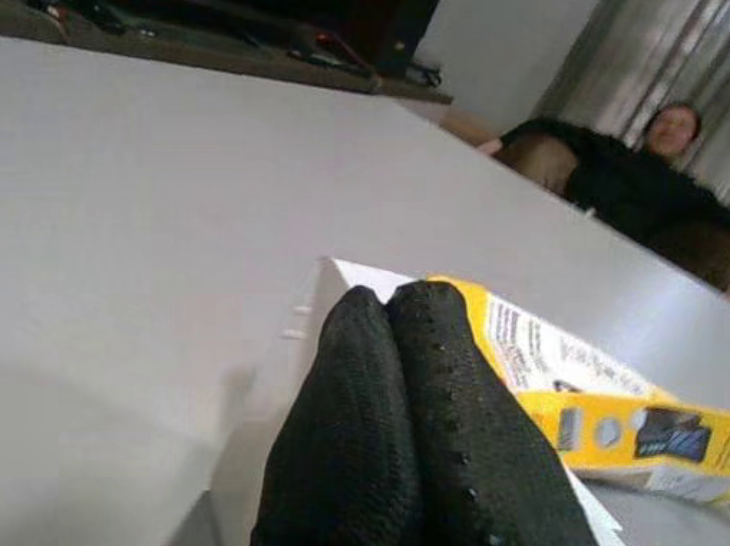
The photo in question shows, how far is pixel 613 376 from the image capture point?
335 millimetres

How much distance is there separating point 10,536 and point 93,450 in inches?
1.45

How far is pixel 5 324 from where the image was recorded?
0.218 metres

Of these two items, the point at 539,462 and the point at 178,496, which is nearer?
the point at 539,462

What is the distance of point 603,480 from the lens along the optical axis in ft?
0.963

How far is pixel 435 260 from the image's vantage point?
0.456m

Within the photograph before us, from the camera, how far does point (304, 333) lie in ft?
0.483

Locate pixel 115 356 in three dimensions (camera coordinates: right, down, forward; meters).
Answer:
(-0.100, 0.033, 0.229)

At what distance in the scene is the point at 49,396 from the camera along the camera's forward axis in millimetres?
200

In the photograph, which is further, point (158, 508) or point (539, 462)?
point (158, 508)

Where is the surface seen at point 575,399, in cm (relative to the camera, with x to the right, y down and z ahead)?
(9.3, 5.6, 26.2)

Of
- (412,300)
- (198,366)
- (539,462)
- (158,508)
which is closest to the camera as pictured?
(539,462)

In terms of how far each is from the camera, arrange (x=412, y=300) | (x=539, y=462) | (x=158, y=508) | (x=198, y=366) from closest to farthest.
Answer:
(x=539, y=462) → (x=412, y=300) → (x=158, y=508) → (x=198, y=366)

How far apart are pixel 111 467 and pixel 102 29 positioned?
94.9 centimetres

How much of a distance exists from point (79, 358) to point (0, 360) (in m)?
0.027

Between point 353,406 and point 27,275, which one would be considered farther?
point 27,275

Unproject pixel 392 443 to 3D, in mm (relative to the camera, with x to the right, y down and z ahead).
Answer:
(3, 18, 62)

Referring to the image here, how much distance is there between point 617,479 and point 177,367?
0.215 m

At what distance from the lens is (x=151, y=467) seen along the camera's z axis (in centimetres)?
19.4

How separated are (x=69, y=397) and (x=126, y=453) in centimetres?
3.1

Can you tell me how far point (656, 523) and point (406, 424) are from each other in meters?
0.283

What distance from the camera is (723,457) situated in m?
0.285

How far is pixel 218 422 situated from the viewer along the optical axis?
0.735 ft
